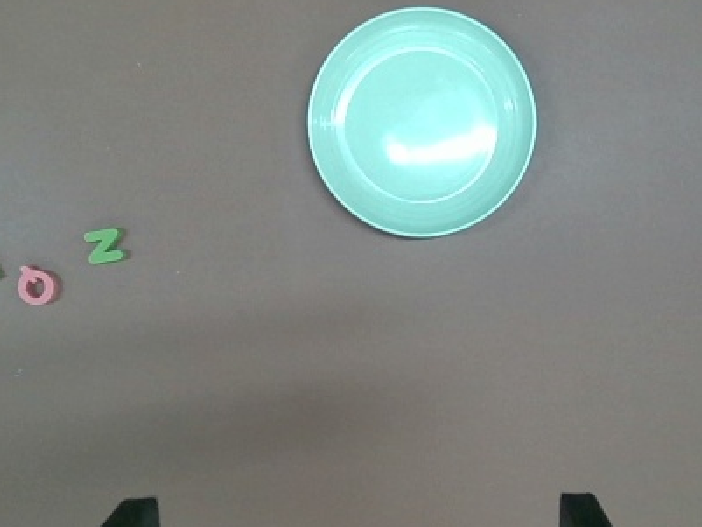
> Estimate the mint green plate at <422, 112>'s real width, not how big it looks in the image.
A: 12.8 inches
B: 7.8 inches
B
